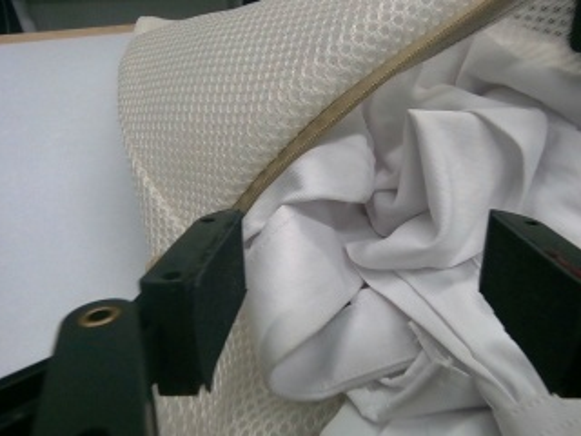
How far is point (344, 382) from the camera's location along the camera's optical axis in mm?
139

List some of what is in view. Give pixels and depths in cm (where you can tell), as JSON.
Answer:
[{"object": "white worktop", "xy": [24, 182], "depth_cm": 23.0}, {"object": "white shirt", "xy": [414, 273]}, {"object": "cream mesh bag", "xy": [242, 100]}]

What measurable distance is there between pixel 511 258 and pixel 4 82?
36.7 centimetres

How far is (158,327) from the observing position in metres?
0.065

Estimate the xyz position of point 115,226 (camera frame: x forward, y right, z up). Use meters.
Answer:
(0.208, -0.088, -0.004)

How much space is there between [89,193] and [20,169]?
0.047m

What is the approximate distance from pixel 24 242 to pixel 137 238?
0.164 feet

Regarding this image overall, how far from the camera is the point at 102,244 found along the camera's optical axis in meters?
0.198

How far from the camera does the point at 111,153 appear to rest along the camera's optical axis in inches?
10.00

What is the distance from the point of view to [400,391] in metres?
0.141

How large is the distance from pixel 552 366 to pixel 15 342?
17.9 cm

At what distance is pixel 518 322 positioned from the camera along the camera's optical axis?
8.0 centimetres

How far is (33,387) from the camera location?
6.0 cm

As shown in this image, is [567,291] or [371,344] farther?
[371,344]

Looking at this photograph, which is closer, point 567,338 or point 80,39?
point 567,338

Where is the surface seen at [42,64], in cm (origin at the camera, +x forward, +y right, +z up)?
(34.2, -20.2, 12.6)

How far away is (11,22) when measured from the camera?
1340 mm

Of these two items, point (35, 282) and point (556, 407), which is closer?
point (556, 407)
